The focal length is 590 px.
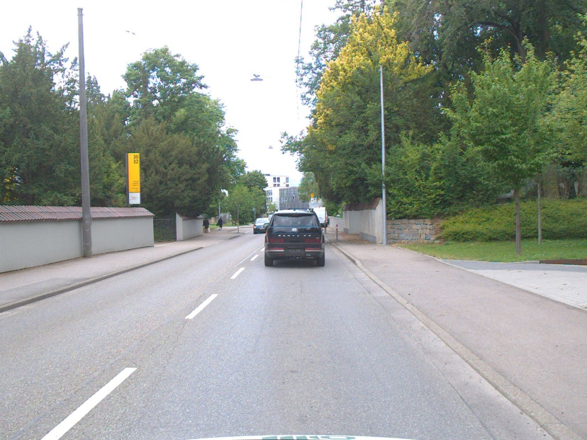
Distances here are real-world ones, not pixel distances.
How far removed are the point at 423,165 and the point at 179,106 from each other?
2916 cm

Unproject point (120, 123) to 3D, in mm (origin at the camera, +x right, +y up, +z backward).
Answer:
(-13358, 7092, -45312)

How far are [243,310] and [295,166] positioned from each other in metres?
27.2

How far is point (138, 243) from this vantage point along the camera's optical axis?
3054 centimetres

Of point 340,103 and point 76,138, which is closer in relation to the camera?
point 76,138

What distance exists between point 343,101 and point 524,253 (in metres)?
13.4

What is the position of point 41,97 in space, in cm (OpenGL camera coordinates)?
(-1006, 466, -2337)

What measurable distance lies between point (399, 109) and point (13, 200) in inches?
758

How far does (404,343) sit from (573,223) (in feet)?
73.1

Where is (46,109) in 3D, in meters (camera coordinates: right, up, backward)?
(-10.63, 4.54, -25.22)

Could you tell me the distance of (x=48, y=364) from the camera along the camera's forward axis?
20.5 feet

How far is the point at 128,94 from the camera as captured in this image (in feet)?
171

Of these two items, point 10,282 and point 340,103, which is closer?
point 10,282

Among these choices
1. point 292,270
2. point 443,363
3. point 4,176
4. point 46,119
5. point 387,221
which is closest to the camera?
point 443,363

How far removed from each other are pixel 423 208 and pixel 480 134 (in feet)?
31.7

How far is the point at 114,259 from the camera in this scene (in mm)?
24226

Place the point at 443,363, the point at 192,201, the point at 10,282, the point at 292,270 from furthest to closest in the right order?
the point at 192,201 → the point at 292,270 → the point at 10,282 → the point at 443,363

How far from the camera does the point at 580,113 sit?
1915 cm

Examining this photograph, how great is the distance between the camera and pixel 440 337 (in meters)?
7.80

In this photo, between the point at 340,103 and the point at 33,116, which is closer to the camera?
the point at 33,116

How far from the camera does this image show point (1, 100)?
23249 millimetres

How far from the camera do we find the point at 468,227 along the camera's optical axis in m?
26.8

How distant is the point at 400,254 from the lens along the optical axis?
23183 mm
